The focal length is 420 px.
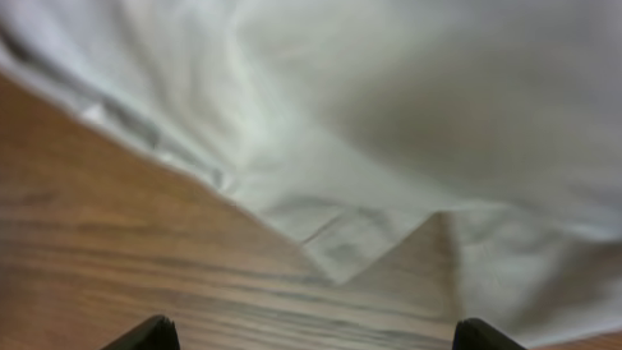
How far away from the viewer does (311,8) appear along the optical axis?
21.1 centimetres

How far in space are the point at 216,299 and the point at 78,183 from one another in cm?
11.2

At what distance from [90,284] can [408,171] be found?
0.214 meters

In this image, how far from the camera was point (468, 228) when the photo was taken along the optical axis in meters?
0.212

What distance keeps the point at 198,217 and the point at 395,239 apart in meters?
0.114

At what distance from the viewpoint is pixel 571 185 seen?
0.199 m

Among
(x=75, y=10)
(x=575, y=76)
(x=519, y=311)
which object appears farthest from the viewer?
(x=75, y=10)

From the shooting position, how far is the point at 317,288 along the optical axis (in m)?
0.235

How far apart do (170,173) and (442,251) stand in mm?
159

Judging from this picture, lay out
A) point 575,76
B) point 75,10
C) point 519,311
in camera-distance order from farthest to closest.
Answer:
point 75,10 → point 519,311 → point 575,76

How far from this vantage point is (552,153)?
0.198 meters

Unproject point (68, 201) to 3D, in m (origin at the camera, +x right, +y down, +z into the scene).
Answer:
(-0.153, 0.017, 0.260)

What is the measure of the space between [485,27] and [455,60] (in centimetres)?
2.0

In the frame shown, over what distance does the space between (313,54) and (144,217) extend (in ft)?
0.457

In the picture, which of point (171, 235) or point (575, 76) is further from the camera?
point (171, 235)

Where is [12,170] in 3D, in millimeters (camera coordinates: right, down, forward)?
(-192, -3, 265)

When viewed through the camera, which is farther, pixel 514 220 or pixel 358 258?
pixel 358 258

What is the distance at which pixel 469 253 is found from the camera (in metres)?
0.214

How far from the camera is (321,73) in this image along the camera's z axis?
0.215m

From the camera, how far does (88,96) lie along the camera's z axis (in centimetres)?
24.5

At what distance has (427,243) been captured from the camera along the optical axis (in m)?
0.218

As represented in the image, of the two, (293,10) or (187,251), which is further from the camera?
(187,251)

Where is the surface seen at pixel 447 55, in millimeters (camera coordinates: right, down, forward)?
(66, -58, 201)
